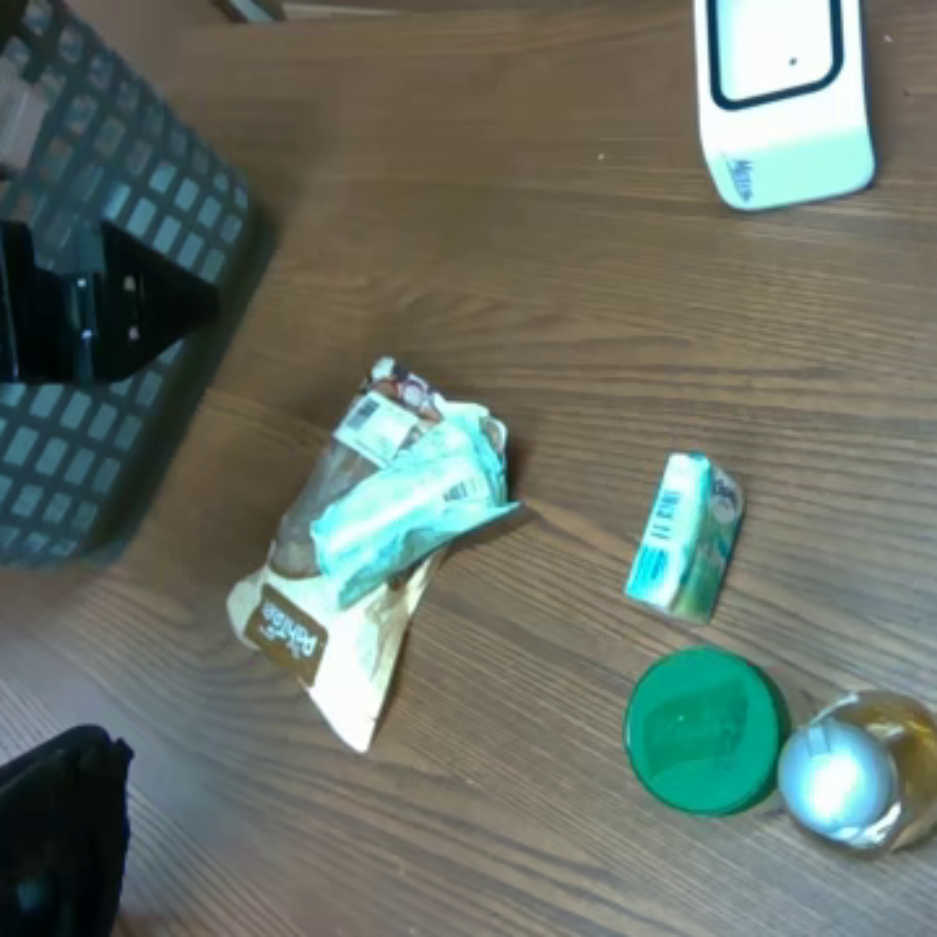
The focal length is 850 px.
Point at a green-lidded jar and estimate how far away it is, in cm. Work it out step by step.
Location: (704, 730)
Endpoints: (686, 810), (723, 653)
Apparent span = √((723 - 686)² + (810 - 653)²) = 161 px
Actual span ≈ 6.2 cm
Depth = focal length · actual span / apparent span = 850 · 6.2 / 161 = 32.7 cm
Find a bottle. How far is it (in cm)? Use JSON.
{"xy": [873, 766], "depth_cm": 23.4}
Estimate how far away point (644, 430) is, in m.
0.493
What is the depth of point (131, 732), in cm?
60.5
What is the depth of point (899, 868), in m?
0.362
